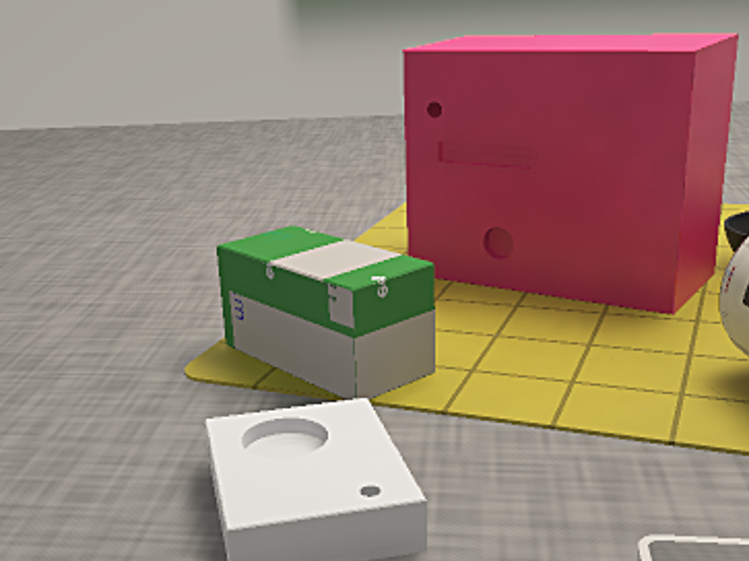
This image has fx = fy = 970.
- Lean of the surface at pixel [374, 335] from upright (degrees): 0
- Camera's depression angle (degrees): 18
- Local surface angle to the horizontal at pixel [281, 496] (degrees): 0
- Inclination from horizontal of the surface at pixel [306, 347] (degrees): 90
